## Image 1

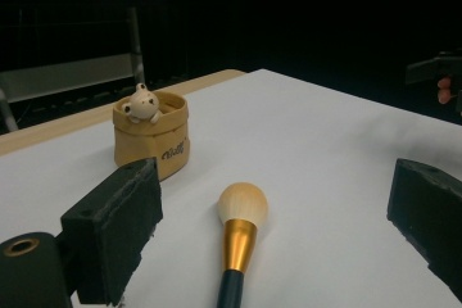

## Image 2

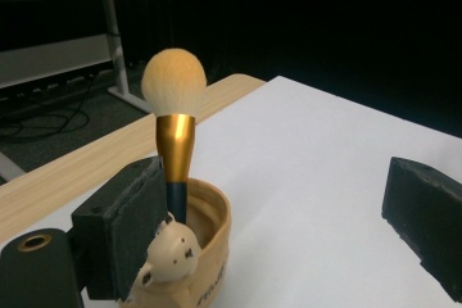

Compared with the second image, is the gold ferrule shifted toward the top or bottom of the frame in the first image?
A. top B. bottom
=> B
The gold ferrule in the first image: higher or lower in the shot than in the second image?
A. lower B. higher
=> A
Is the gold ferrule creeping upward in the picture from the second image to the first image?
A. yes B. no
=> B
